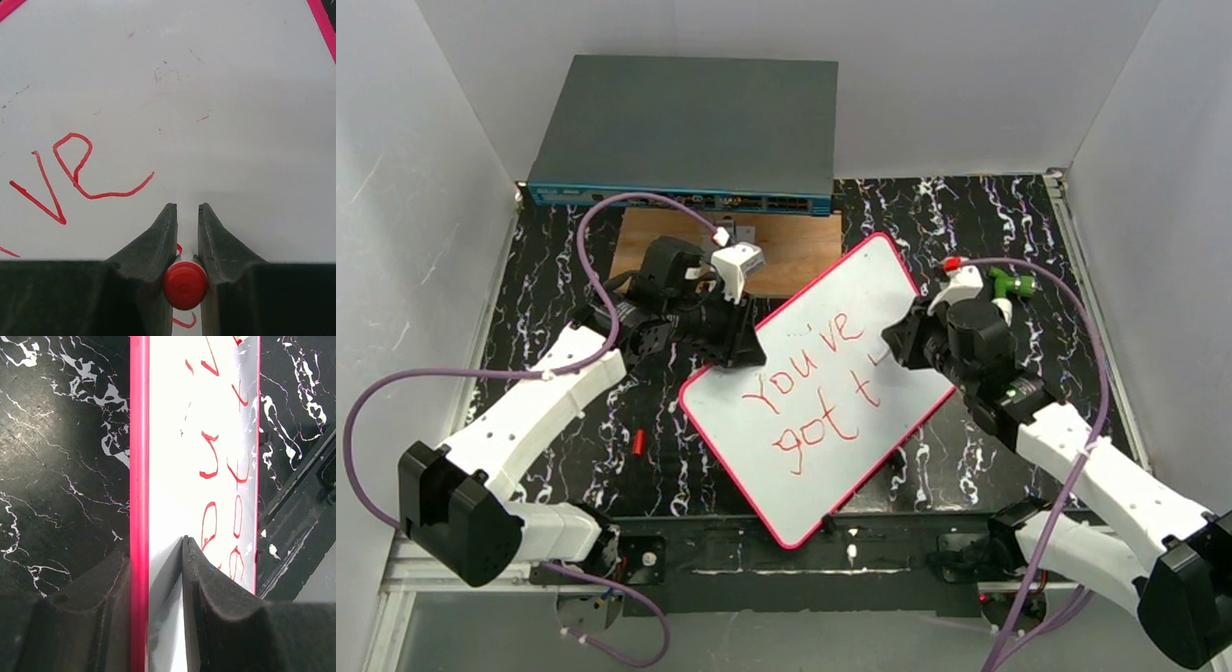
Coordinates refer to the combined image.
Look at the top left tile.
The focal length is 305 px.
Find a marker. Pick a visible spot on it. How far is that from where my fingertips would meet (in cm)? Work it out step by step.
Where the fingertips would meet: at (175, 207), depth ≈ 14.9 cm
Marker: at (185, 286), depth ≈ 8.3 cm
Forward = object depth - fingertip depth = 8.3 - 14.9 = -6.6 cm
Right of the fingertips ≈ 0.6 cm
Down from the fingertips ≈ 1.4 cm
Distance = √(forward² + right² + down²) = √((-6.6)² + 0.6² + 1.4²) = 6.8 cm
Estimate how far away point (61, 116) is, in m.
0.155
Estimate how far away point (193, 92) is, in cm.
15.2
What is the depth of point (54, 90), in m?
0.150
